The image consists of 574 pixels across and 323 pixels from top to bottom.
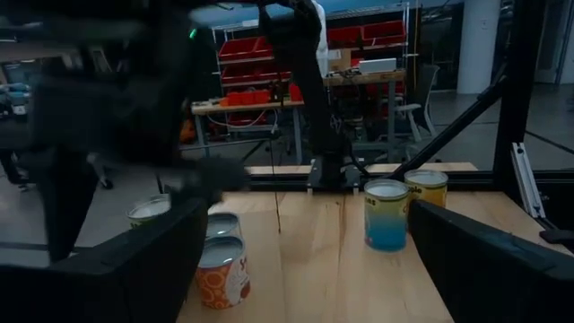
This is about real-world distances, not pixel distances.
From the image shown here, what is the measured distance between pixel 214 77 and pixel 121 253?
3724 millimetres

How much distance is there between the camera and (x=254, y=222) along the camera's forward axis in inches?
19.75

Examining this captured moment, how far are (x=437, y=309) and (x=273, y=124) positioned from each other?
318.6 cm

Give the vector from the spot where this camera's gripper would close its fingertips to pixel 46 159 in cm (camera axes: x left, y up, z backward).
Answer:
(18.0, 2.2, -9.1)

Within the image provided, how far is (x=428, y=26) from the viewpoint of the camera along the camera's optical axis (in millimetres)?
4405

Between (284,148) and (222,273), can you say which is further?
(284,148)

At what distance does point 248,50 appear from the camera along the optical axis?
11.292 feet

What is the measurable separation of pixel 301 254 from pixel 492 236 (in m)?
0.43

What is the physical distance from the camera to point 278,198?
687 millimetres

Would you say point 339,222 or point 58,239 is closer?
point 58,239

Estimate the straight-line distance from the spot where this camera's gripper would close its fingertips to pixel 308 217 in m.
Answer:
0.49

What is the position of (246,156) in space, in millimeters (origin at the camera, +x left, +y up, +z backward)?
(503, 89, -3416)

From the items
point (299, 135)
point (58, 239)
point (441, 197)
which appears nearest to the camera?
point (58, 239)

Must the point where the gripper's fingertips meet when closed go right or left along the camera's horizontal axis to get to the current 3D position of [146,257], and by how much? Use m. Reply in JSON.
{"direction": "left", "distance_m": 0.043}

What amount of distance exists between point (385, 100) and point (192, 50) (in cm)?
279.5

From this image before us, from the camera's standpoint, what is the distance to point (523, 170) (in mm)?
562

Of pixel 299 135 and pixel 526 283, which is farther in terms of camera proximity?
pixel 299 135

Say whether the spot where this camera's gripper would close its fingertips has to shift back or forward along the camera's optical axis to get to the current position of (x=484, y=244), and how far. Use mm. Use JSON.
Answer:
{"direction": "back", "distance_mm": 37}

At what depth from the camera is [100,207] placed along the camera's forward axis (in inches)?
106.52

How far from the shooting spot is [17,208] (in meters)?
2.86

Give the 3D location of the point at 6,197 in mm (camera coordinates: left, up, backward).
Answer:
(3120, -373, -3178)

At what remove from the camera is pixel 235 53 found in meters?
3.46

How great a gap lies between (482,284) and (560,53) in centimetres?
658.7

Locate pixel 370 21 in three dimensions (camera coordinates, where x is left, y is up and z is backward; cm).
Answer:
(-97.9, 171.1, -345.4)

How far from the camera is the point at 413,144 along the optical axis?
269.7 centimetres

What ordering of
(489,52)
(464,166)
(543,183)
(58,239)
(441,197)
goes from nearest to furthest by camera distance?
(58,239), (441,197), (543,183), (464,166), (489,52)

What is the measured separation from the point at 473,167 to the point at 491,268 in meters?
0.77
